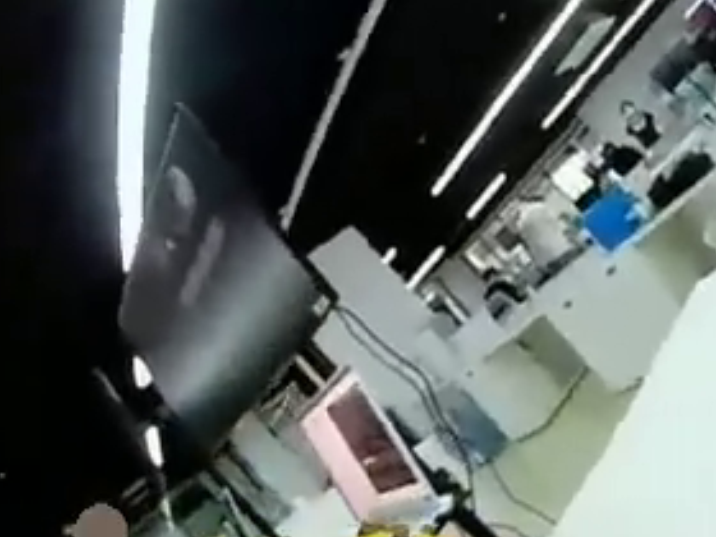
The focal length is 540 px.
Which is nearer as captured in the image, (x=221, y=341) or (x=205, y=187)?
(x=205, y=187)

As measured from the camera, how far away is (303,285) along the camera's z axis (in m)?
0.657

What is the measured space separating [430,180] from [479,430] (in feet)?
7.856

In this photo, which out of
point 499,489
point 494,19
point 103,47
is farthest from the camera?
point 494,19

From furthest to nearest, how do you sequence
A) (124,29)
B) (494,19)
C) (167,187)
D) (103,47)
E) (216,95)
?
(494,19)
(216,95)
(103,47)
(124,29)
(167,187)

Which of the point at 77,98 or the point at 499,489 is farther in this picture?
the point at 499,489

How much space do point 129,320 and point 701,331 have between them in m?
1.112

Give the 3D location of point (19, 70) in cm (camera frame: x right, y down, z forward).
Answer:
(-135.3, -79.8, 174.2)

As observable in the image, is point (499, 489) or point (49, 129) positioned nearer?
point (49, 129)

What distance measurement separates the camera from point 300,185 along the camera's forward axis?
4.110 metres

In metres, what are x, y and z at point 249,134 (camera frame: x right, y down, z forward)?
(-0.690, -0.847, 3.300)

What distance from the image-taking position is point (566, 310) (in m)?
2.891

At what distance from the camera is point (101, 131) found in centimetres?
231.0

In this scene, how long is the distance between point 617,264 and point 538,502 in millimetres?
1321

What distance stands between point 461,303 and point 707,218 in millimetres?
2771

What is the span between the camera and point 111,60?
2.034m

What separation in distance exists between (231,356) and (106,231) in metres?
2.402

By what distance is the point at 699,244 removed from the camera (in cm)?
246.7

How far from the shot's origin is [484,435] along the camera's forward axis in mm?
3879

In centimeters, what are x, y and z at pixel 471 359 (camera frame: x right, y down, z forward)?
(83.1, 66.4, 387.3)

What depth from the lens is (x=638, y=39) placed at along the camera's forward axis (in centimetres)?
467.5

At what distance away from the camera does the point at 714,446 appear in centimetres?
49.7

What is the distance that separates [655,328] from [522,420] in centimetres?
142.6
